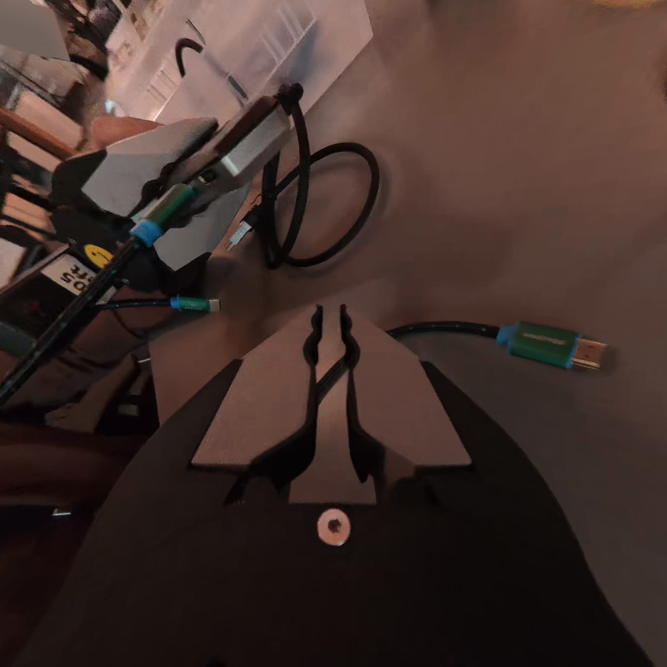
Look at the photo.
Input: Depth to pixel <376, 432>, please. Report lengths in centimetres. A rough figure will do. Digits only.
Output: 7
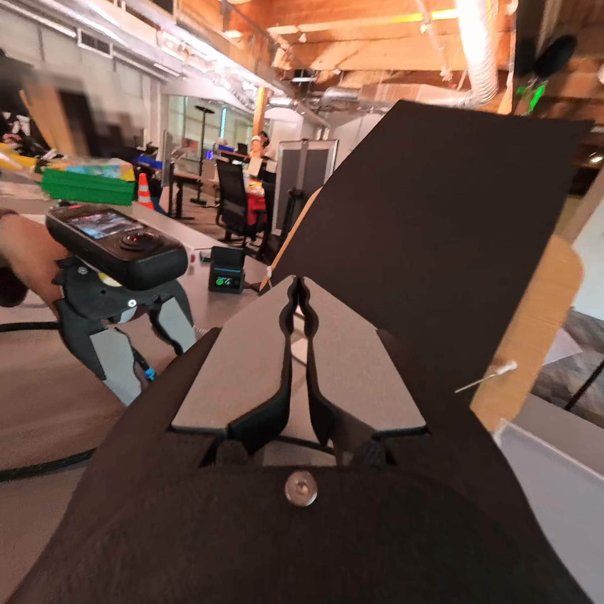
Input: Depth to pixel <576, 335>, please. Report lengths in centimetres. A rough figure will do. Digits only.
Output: 353
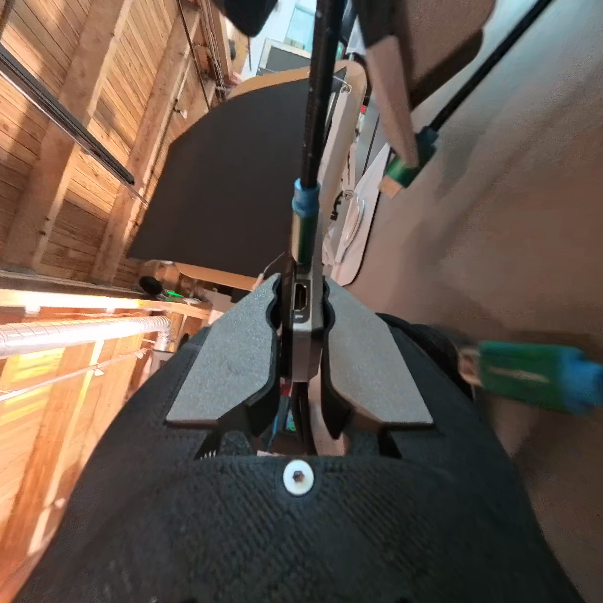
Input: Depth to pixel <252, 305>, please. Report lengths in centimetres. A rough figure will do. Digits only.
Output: 11
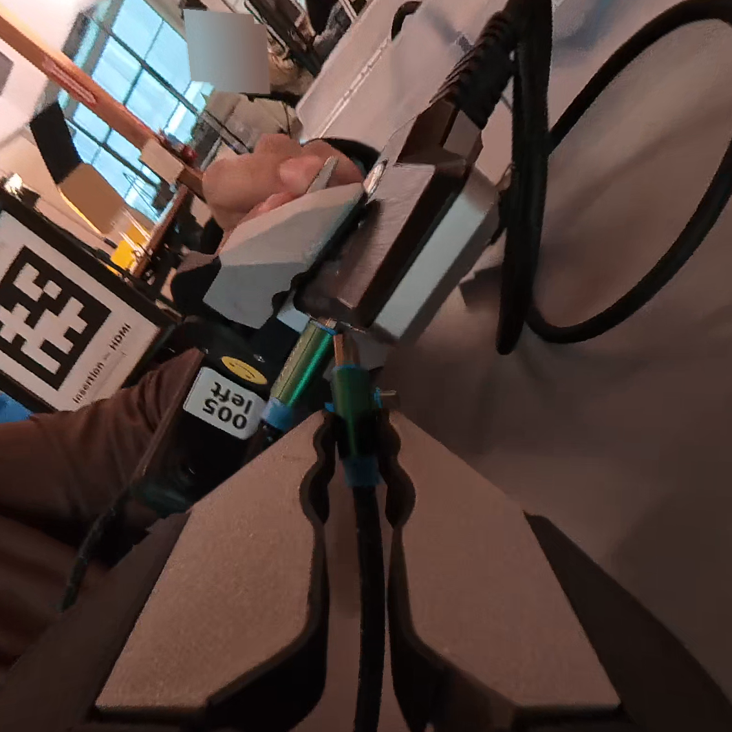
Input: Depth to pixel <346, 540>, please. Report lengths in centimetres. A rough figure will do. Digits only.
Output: 26
